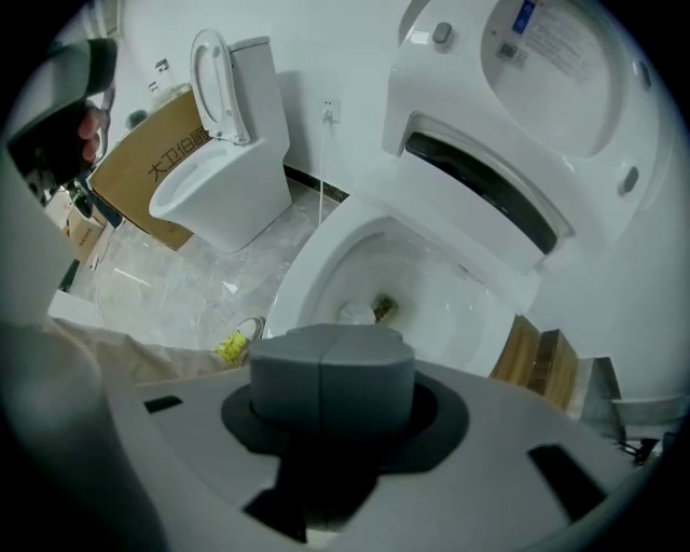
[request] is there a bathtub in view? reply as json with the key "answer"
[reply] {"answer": "no"}
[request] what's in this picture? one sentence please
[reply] a wide fisheye view looking down at an open white toilet, with another white toilet and a cardboard box nearby.
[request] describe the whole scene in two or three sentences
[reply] a grey and white device is in the foreground, pointing at a white toilet with its seat and lid up. to the left there's a second white toilet beside a brown cardboard box with chinese writing on it, and a person's hand and a yellow-patterned shoe are partly visible. the floor is shiny grey and the walls are plain white.
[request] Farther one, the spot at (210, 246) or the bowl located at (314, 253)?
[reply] spot at (210, 246)
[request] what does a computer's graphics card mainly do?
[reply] renders images for the display
